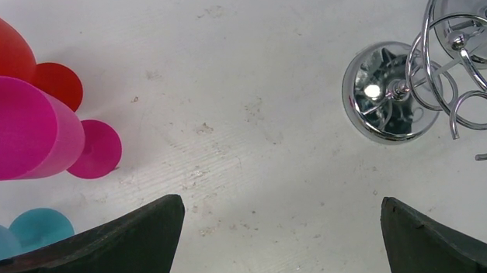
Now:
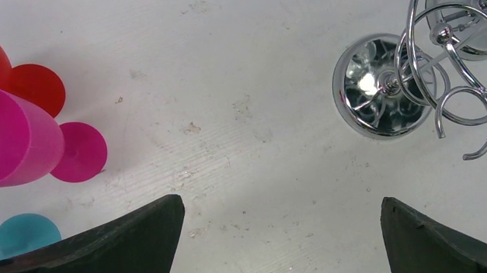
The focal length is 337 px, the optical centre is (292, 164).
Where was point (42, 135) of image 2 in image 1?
[67, 130]
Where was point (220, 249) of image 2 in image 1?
[230, 248]
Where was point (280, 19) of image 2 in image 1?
[293, 25]
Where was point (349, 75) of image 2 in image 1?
[355, 82]
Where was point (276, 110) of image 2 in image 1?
[287, 113]
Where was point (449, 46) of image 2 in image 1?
[463, 53]
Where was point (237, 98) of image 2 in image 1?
[249, 100]
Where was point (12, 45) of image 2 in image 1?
[36, 44]
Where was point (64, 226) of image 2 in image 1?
[77, 221]
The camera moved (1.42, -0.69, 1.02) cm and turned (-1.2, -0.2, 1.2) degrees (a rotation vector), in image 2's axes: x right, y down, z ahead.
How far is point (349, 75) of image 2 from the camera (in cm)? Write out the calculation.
Same point in image 1: (355, 82)
Lens distortion: small
With the camera's turn undone = (355, 82) rotated by (1.2, 0.2, -1.2) degrees = (355, 73)
Parallax in x = 355 − 349 = 6 px, too small to triangulate
Depth by eye ≈ 45.2 cm
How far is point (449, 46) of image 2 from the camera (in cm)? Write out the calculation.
Same point in image 1: (463, 53)
Lens distortion: small
With the camera's turn undone = (463, 53) rotated by (1.2, 0.2, -1.2) degrees = (463, 41)
Parallax in x = 463 − 449 = 14 px
Pixels from centre = 463 − 292 = 171 px
Depth = (focal length × move right − pixels from centre × move ahead) / parallax = (337 × 1.42 − 171 × 1.02) / 14 = (478.54 − 174.42) / 14 = 304.12 / 14 = 21.7 cm
